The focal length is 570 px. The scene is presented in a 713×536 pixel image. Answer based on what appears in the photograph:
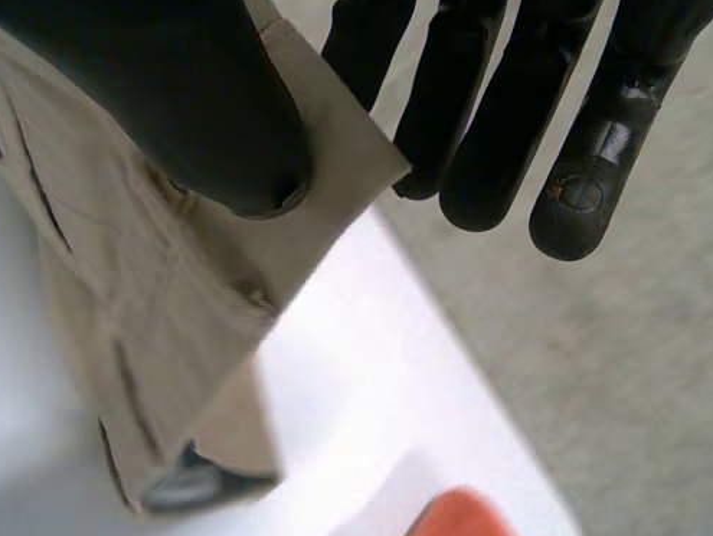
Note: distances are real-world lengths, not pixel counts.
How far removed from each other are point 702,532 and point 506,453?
24.6cm

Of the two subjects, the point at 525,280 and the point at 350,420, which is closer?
the point at 350,420

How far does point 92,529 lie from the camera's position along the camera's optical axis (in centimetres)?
31.0

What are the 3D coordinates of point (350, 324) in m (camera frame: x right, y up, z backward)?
(-0.005, -0.058, -0.588)

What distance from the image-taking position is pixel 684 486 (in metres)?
0.654

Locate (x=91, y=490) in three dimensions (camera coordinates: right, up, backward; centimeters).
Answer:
(-14.3, -12.1, -32.1)

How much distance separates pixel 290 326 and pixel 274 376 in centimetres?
6.1

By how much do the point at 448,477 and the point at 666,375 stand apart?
0.959 feet

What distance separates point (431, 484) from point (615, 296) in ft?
1.029

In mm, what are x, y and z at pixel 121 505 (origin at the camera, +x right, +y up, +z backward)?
(-130, -131, -328)

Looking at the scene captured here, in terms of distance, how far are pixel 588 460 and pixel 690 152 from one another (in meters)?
0.393

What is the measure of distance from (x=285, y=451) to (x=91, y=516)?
14.9cm

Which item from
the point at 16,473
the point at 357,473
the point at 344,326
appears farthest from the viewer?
the point at 344,326

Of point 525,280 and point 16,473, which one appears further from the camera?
point 525,280

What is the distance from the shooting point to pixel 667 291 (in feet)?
2.059

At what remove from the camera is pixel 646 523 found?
0.683 metres

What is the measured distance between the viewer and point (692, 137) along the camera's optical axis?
589 mm

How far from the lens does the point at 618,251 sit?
64.6 centimetres

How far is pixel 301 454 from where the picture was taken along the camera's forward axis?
1.450ft

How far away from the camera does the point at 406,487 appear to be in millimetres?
511

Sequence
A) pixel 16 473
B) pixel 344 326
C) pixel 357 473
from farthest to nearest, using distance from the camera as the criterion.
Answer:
1. pixel 344 326
2. pixel 357 473
3. pixel 16 473

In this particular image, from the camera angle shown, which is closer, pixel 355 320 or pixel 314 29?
pixel 355 320

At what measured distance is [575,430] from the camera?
2.318ft
